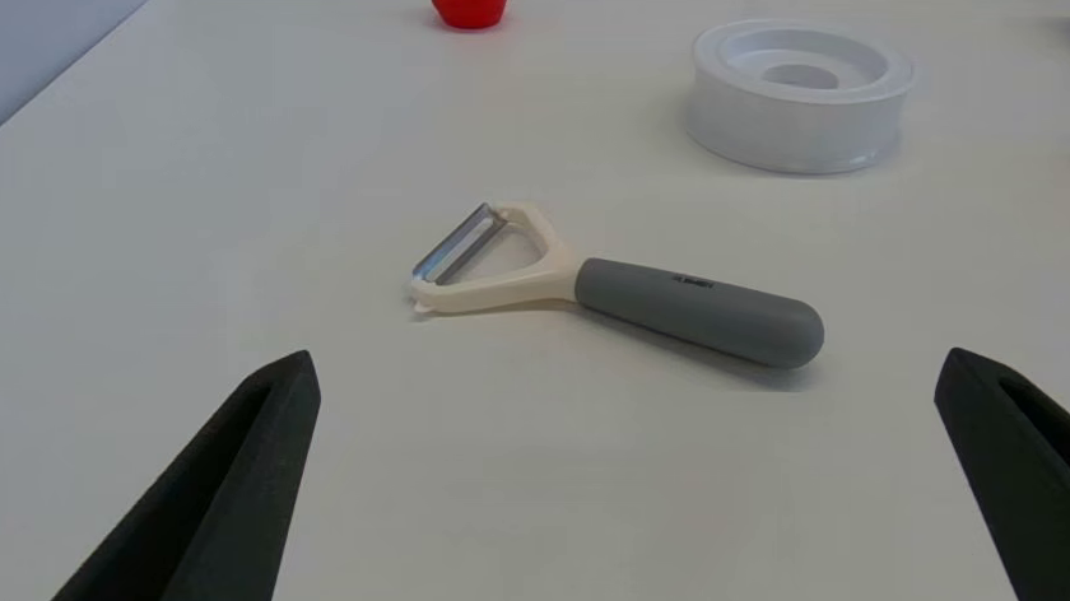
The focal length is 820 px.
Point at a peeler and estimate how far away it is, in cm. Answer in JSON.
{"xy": [759, 327], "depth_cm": 26.4}
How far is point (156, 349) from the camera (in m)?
0.282
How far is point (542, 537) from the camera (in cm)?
22.2
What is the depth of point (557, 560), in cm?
21.7
